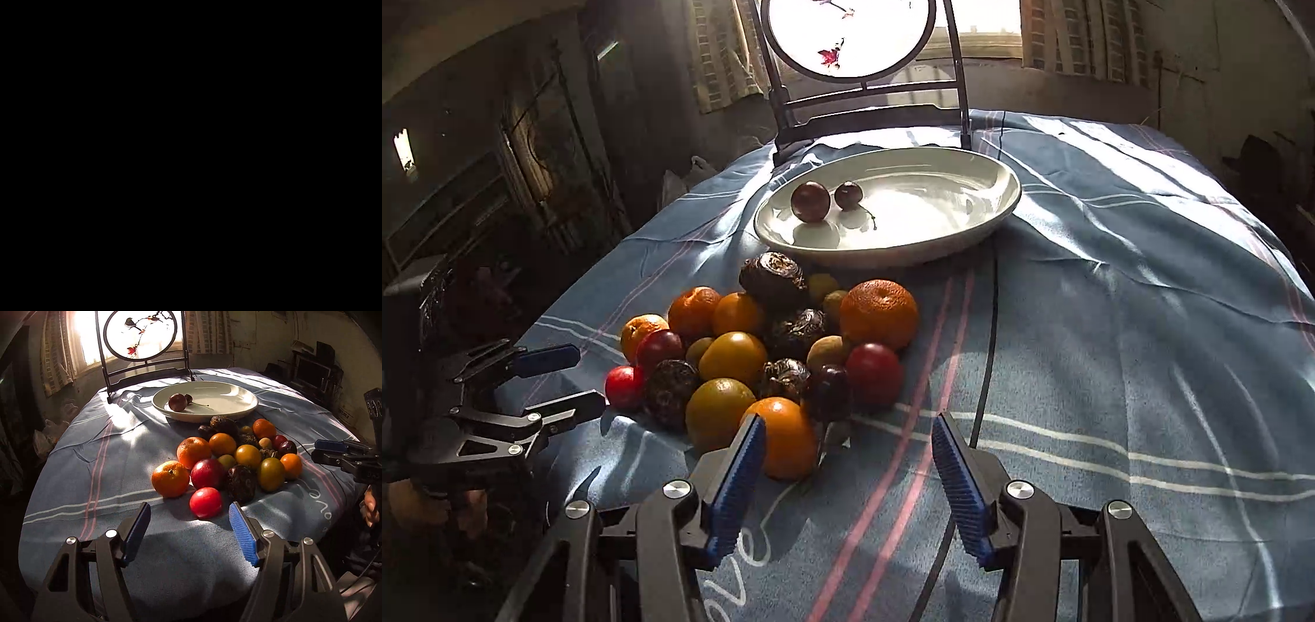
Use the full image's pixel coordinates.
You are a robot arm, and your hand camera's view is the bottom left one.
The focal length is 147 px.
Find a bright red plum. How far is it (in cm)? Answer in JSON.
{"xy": [206, 502], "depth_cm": 13.2}
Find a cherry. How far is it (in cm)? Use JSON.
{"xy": [188, 399], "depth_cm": 33.2}
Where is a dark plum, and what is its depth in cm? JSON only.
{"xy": [177, 401], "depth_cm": 30.0}
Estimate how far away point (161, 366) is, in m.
1.022
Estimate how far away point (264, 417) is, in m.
0.296
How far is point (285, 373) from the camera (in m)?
0.974
